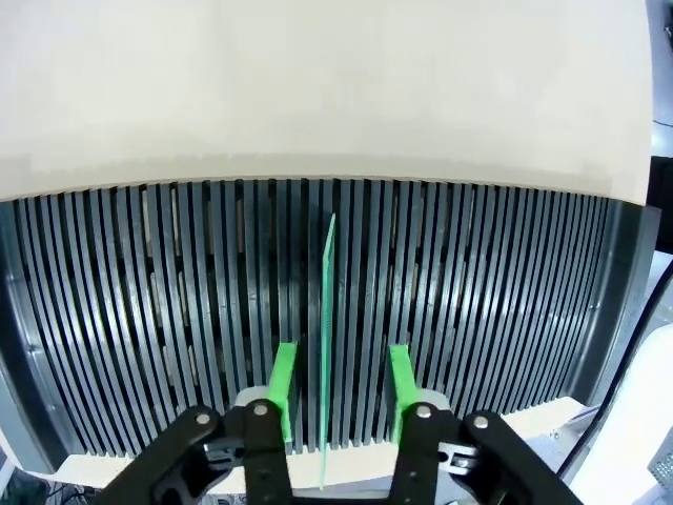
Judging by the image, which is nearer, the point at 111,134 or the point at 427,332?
the point at 111,134

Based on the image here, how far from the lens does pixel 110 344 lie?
0.601 ft

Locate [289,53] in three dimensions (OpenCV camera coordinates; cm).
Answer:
(-2.4, -11.1, 17.8)

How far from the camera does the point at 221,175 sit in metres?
0.191

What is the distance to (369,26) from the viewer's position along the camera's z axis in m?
0.180

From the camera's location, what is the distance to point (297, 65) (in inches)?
7.11

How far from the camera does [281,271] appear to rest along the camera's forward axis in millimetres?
191

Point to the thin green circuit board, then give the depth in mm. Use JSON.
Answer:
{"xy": [326, 305], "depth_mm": 194}

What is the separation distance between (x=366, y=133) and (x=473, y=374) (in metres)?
0.173

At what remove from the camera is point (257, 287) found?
7.55 inches

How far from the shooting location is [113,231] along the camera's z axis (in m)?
0.165

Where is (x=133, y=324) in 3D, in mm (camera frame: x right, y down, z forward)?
(-111, 34, 184)

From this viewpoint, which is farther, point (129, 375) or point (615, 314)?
point (615, 314)

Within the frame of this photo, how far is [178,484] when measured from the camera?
79mm

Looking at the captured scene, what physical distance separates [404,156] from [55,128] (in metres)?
0.203

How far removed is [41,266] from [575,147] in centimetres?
35.6

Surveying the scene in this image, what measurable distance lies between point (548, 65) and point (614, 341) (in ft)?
0.721

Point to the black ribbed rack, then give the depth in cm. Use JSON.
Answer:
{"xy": [158, 284], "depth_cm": 17.8}
